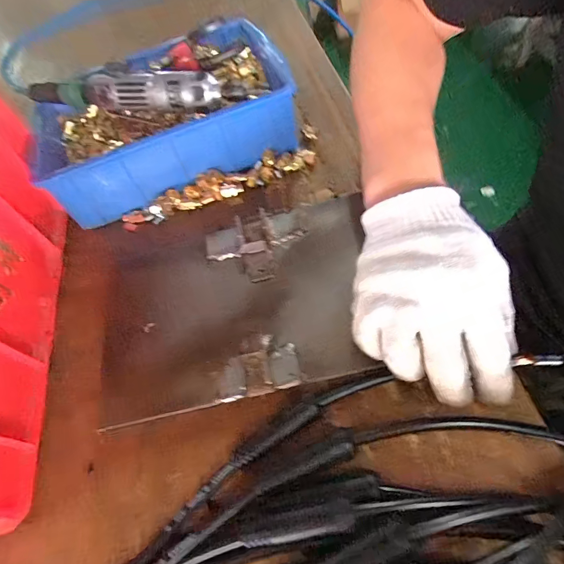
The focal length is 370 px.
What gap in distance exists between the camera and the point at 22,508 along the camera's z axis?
0.893 ft

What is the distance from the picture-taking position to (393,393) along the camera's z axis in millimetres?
287

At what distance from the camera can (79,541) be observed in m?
0.268

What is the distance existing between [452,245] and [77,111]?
464 mm

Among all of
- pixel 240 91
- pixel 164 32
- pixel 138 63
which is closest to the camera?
pixel 240 91

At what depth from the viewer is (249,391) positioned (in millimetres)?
290

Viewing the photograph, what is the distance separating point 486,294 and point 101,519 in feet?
1.033

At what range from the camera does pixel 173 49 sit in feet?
1.547

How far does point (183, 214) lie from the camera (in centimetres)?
42.7

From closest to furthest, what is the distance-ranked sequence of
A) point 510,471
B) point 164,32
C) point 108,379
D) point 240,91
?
point 510,471 → point 108,379 → point 240,91 → point 164,32

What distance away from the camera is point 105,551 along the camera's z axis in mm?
260

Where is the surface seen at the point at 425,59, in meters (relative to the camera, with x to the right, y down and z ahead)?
(0.161, -0.250, 0.417)

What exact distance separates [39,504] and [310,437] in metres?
0.217

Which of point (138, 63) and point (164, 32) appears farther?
point (164, 32)

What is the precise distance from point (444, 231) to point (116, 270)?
319 mm

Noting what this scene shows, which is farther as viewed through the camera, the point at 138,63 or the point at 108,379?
the point at 138,63

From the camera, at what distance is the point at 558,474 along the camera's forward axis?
238 mm

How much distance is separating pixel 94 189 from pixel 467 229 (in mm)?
364

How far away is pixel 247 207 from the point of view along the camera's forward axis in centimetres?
42.1

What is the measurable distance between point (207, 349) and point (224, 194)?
0.633 feet

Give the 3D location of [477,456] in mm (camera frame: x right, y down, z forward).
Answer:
(135, 121, 258)

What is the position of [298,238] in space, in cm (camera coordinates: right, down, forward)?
(1.6, -4.2, 36.5)

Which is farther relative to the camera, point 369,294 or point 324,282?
point 324,282
